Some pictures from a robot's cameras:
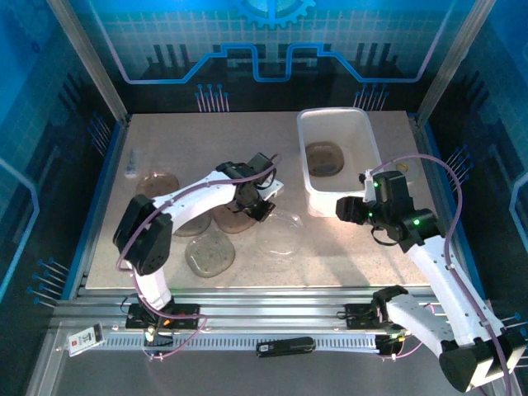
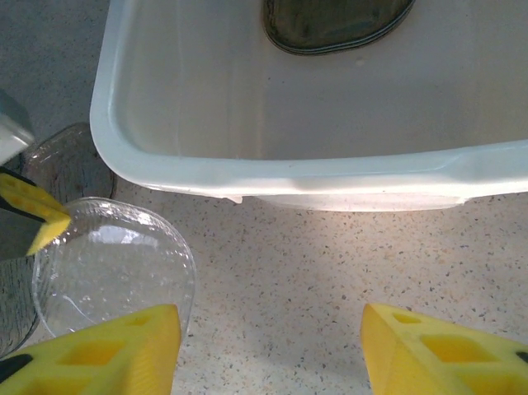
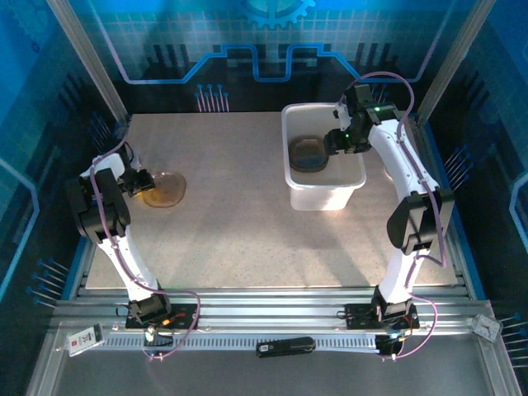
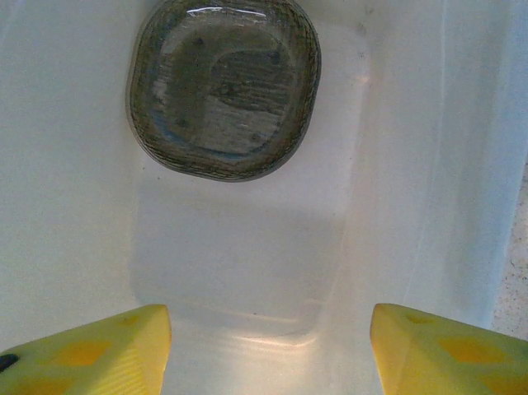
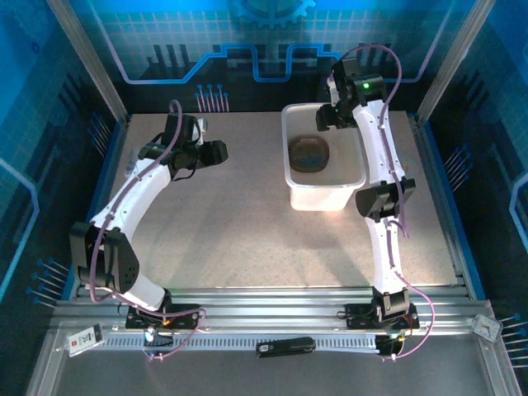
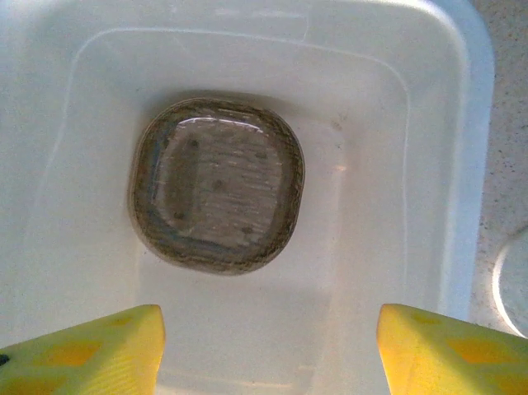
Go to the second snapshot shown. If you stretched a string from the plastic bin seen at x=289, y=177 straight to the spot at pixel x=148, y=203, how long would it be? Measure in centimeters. The distance of the plastic bin seen at x=289, y=177 from the spot at pixel x=148, y=203 is about 27.5 cm.
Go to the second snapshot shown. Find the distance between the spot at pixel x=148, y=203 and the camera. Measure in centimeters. Relative to the camera, the spot at pixel x=148, y=203 sits at a depth of 35.2 cm.
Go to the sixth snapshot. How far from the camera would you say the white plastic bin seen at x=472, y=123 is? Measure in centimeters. Measured from the camera, the white plastic bin seen at x=472, y=123 is 15.3 cm away.
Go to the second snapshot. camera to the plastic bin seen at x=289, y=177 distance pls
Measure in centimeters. From where the picture was taken, the plastic bin seen at x=289, y=177 is about 11.3 cm away.
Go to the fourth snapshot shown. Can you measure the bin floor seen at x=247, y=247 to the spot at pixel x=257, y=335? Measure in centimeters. As the crow flies, the bin floor seen at x=247, y=247 to the spot at pixel x=257, y=335 is 8.1 cm.
